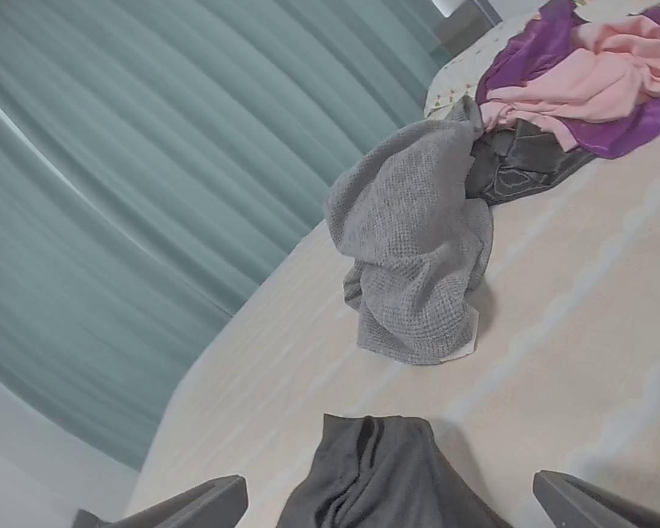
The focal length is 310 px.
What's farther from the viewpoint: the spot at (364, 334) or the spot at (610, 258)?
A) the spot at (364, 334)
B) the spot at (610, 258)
A
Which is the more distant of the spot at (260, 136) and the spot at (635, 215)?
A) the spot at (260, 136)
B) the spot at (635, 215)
A
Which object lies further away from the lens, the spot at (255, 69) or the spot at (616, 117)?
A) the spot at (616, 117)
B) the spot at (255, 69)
B
